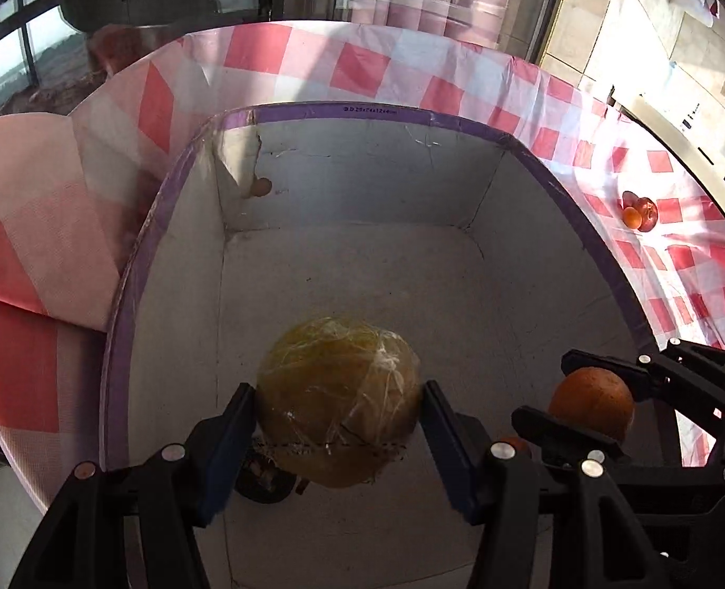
depth at the surface at (324,236): 11.1 inches
the plastic-wrapped yellow-green melon at (339,401) distance from lens: 3.6 inches
lens-to-surface at (75,434) distance: 2.7 inches
measured depth of the surface at (64,272): 2.8 inches
range to the surface at (429,71): 12.1 inches
measured distance the plastic-wrapped yellow-green melon at (339,401) to the surface at (324,236): 8.2 inches
real distance the surface at (273,184) to the surface at (64,272): 7.5 inches
